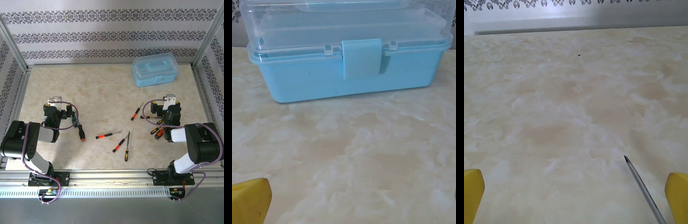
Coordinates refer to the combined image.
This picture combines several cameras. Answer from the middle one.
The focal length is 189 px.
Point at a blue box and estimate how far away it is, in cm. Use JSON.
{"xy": [348, 71], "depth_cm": 23.9}
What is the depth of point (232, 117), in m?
0.25
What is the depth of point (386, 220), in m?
0.16
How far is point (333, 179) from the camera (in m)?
0.19
